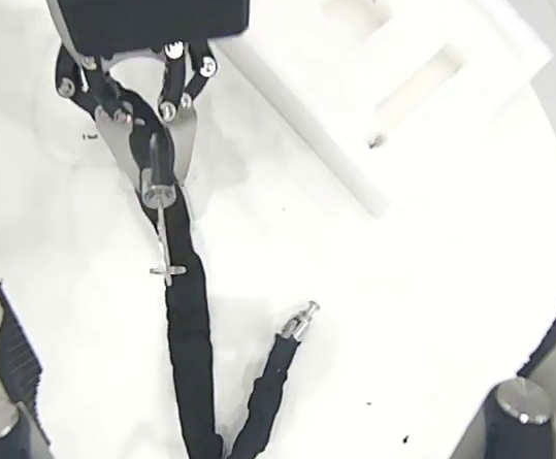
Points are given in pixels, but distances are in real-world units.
distance from pixel (x=411, y=316) to pixel (x=163, y=28) is roughly 32.0 centimetres
Pixel (x=411, y=316) has a depth from the camera of 42.2 centimetres.
The camera sees pixel (x=33, y=118) at a depth of 40.9 centimetres.
The Euclidean distance from pixel (x=289, y=452) to pixel (x=148, y=149) measures 26.3 centimetres.
From the lens, pixel (x=163, y=28) is about 18.7 centimetres away.
